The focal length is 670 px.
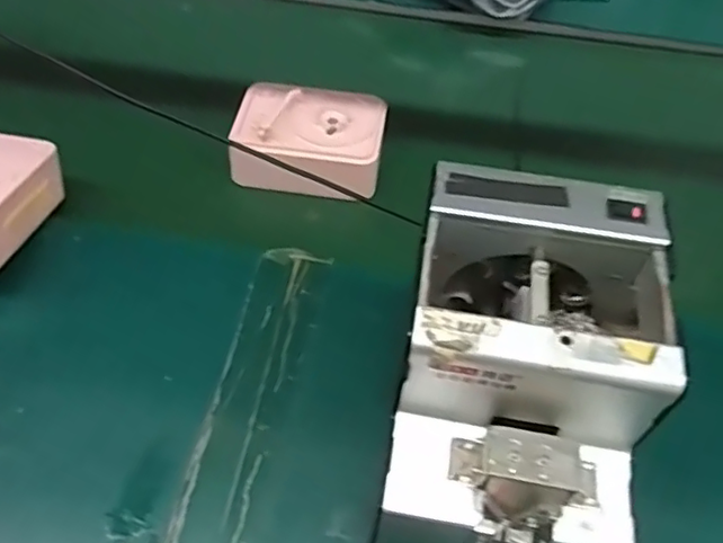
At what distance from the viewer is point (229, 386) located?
44.7cm

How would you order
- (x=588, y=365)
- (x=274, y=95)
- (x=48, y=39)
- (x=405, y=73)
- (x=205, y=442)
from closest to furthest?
(x=588, y=365) → (x=205, y=442) → (x=274, y=95) → (x=48, y=39) → (x=405, y=73)

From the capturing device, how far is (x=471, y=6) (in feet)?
2.556

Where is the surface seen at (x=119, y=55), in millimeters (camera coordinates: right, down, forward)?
(-284, -251, 798)

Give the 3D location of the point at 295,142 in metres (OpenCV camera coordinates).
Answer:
(-0.056, -0.107, 0.569)

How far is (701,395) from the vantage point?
576mm

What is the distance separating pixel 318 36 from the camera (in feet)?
2.746

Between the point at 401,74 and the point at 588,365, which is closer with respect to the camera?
the point at 588,365

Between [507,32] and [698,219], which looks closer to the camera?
[698,219]

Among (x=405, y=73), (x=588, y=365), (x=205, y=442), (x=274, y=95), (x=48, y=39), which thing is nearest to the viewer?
(x=588, y=365)

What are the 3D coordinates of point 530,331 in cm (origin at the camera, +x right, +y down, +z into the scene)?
(7.7, 2.8, 30.8)

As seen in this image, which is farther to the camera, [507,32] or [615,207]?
[507,32]

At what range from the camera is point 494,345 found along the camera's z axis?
12.01 inches

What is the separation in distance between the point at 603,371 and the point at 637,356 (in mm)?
18

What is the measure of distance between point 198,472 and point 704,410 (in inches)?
16.75

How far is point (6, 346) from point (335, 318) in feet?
0.755

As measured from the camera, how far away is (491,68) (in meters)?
0.829

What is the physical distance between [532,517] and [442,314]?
110mm

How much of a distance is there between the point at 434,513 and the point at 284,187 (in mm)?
338

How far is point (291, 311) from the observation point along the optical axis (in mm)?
489

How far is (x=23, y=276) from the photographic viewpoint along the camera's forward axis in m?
0.490

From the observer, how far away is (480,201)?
35.8cm

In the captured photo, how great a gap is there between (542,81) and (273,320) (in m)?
0.518
